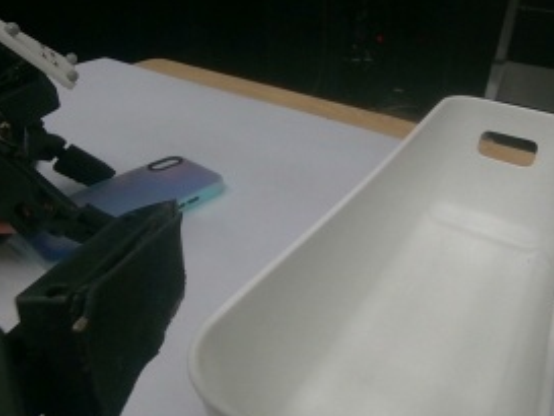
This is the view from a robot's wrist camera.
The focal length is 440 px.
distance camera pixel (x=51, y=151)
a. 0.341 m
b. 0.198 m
a. 0.341 m
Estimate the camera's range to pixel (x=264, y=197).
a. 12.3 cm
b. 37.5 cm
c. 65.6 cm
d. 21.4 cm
b. 37.5 cm
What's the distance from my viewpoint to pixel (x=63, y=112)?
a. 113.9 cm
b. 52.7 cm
b. 52.7 cm
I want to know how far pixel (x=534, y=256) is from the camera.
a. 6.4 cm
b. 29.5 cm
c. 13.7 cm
b. 29.5 cm
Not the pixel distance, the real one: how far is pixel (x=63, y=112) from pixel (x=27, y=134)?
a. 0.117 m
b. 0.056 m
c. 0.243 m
c. 0.243 m
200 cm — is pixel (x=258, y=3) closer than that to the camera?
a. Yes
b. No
a. Yes
